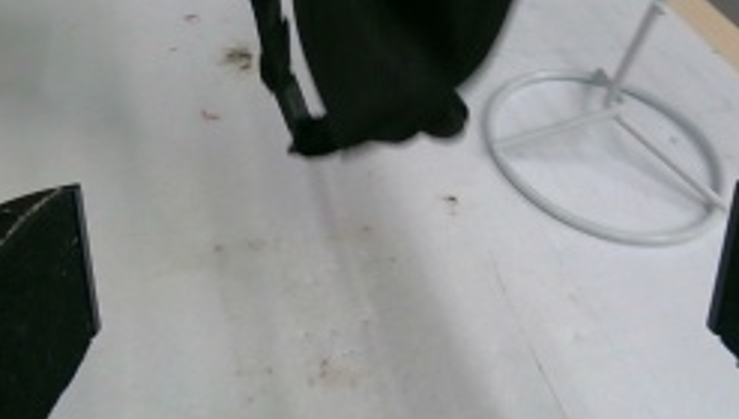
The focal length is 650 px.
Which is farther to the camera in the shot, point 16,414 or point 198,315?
point 198,315

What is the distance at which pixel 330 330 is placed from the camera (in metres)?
0.273

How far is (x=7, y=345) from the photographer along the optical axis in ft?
0.215

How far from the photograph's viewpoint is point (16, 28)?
14.81 inches

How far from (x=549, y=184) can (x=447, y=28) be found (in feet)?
0.916

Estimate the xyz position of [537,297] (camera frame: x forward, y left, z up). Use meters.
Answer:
(0.300, -0.075, -0.040)

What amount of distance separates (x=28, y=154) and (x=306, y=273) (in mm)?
154

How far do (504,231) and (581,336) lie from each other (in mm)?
62

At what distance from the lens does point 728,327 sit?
0.275 feet

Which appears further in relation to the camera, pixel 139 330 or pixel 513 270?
pixel 513 270

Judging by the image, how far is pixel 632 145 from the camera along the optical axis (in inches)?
15.15

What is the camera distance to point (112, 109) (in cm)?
34.1

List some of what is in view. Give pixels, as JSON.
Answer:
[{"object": "thin strap", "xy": [276, 4]}]

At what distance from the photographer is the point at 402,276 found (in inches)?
11.69

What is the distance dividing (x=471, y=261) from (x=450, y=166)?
0.063 meters

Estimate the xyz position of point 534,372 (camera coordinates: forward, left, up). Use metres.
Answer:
(0.274, -0.067, -0.067)

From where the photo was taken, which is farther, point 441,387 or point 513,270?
point 513,270

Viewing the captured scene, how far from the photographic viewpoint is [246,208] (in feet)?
1.016
